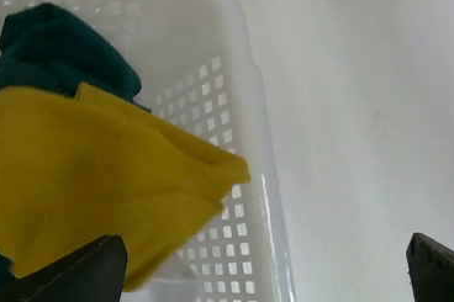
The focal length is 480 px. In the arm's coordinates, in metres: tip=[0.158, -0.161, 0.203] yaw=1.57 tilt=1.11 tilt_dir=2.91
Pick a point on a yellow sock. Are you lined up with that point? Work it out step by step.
Yellow sock: pixel (61, 184)
Going straight down, the gripper lands at: (143, 260)
Offset right in the image ≈ -0.058 m
Offset up in the image ≈ 0.022 m
Image right, in the arm's axes = (cos(yaw), sin(yaw)) = (cos(1.57), sin(1.57)) = (0.001, 1.000)
Image up, in the arm's axes = (-sin(yaw), cos(yaw)) = (-1.000, 0.001)
Move = offset right × image right + offset up × image up = -0.058 × (0.001, 1.000) + 0.022 × (-1.000, 0.001) = (-0.022, -0.058) m
Goal = tip + move = (0.158, -0.161) + (-0.022, -0.058) = (0.136, -0.219) m
Distance to move = √((-0.022)² + (-0.058)²) = 0.062 m
Lined up (within 0.02 m)? 0.062 ≥ 0.02, so no
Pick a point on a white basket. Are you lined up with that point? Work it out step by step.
White basket: pixel (270, 196)
Going straight down, the gripper lands at: (143, 260)
Offset right in the image ≈ 0.045 m
Offset up in the image ≈ 0.032 m
Image right, in the arm's axes = (cos(yaw), sin(yaw)) = (cos(1.57), sin(1.57)) = (0.001, 1.000)
Image up, in the arm's axes = (-sin(yaw), cos(yaw)) = (-1.000, 0.001)
Move = offset right × image right + offset up × image up = 0.045 × (0.001, 1.000) + 0.032 × (-1.000, 0.001) = (-0.032, 0.045) m
Goal = tip + move = (0.158, -0.161) + (-0.032, 0.045) = (0.126, -0.116) m
Distance to move = √((-0.032)² + 0.045²) = 0.055 m
Lined up (within 0.02 m)? 0.055 ≥ 0.02, so no
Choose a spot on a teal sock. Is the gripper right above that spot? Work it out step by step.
Teal sock: pixel (54, 48)
Going straight down, the gripper lands at: (143, 260)
Offset right in the image ≈ -0.064 m
Offset up in the image ≈ 0.108 m
Image right, in the arm's axes = (cos(yaw), sin(yaw)) = (cos(1.57), sin(1.57)) = (0.001, 1.000)
Image up, in the arm's axes = (-sin(yaw), cos(yaw)) = (-1.000, 0.001)
Move = offset right × image right + offset up × image up = -0.064 × (0.001, 1.000) + 0.108 × (-1.000, 0.001) = (-0.108, -0.064) m
Goal = tip + move = (0.158, -0.161) + (-0.108, -0.064) = (0.050, -0.225) m
Distance to move = √((-0.108)² + (-0.064)²) = 0.126 m
Lined up (within 0.02 m)? 0.126 ≥ 0.02, so no
